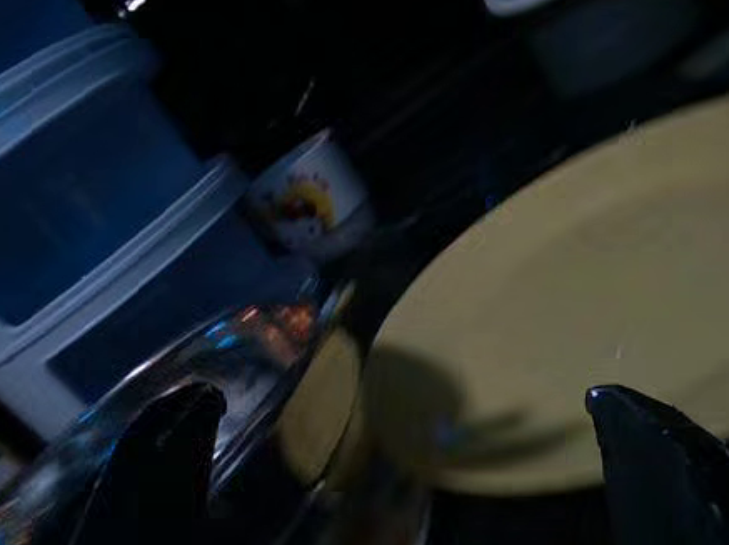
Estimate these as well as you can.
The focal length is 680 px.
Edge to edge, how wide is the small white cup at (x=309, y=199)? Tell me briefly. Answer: About 83 millimetres across.
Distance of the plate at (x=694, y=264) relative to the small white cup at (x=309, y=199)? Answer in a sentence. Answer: I get 330 millimetres.
